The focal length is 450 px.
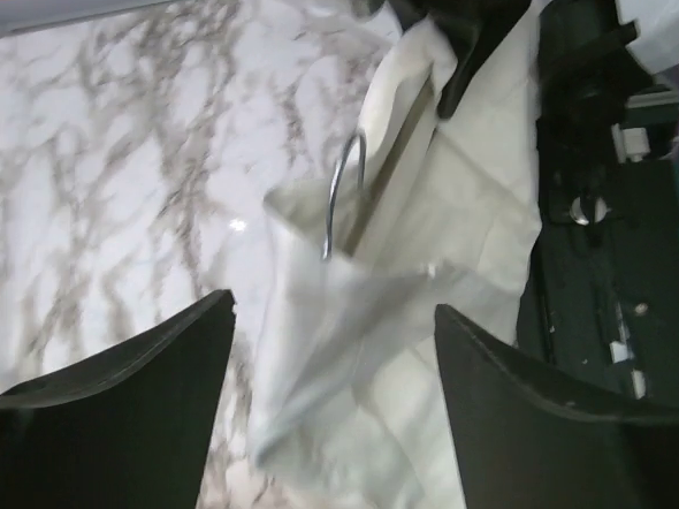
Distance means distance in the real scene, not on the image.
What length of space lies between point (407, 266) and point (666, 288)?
9.93 inches

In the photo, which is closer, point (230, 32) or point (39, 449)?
point (39, 449)

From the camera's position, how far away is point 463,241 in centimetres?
31.1

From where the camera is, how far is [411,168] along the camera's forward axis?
27.3 cm

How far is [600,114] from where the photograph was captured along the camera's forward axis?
1.088 feet

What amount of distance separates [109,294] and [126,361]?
17.64 inches

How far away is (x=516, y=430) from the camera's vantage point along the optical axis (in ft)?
0.253

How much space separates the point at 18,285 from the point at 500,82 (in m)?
0.546

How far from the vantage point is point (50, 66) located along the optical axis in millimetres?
600

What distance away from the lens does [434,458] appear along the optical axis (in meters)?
0.360

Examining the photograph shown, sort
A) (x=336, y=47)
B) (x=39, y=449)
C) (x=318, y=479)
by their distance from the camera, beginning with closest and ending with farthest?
(x=39, y=449), (x=318, y=479), (x=336, y=47)

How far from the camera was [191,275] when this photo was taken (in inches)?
18.84

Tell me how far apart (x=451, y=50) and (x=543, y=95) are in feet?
0.531

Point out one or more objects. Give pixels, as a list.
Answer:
- bent wire hook (333,192)
- skirt (358,367)

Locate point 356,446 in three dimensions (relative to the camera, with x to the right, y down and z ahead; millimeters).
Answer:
(12, 134, 313)

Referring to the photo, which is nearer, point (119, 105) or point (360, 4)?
point (360, 4)

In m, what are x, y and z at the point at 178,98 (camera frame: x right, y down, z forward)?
(-0.192, -0.187, 0.543)

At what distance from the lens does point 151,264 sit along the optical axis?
1.614 feet
